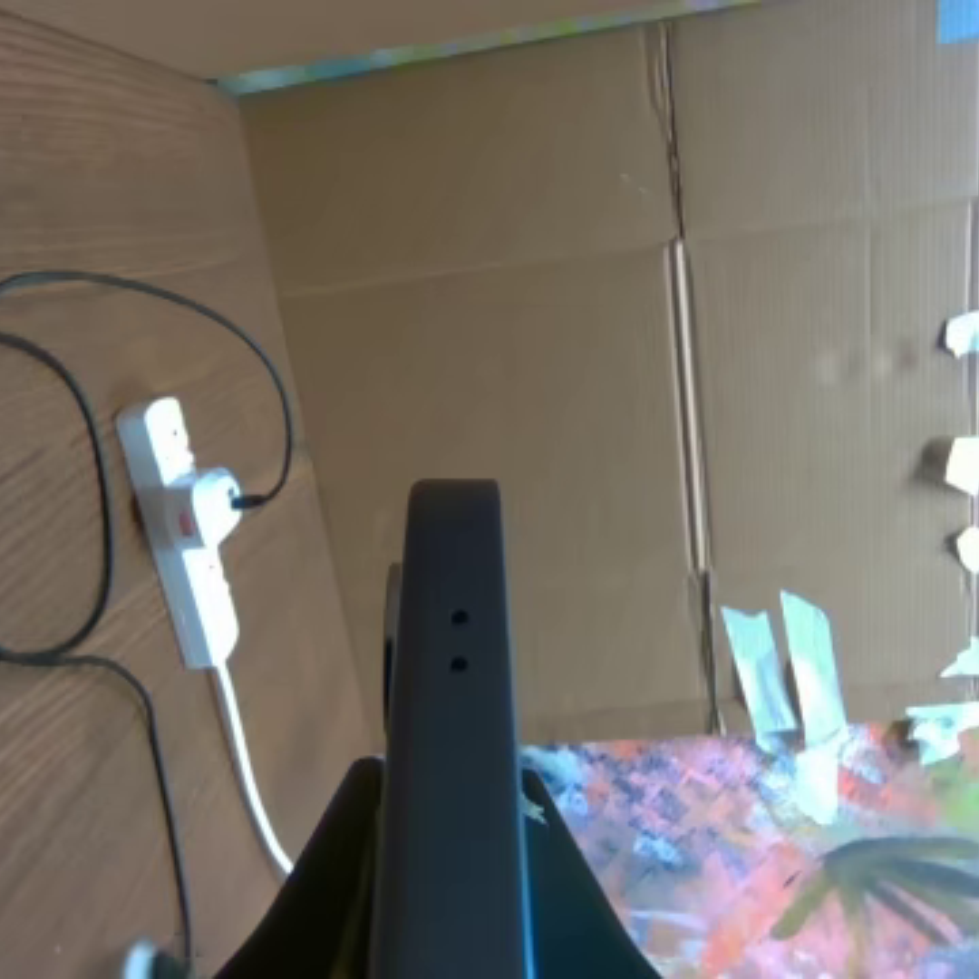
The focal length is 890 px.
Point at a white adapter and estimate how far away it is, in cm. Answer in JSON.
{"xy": [189, 499], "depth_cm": 62.2}
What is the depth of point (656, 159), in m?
0.90
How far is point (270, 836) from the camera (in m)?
0.78
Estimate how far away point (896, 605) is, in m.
1.03
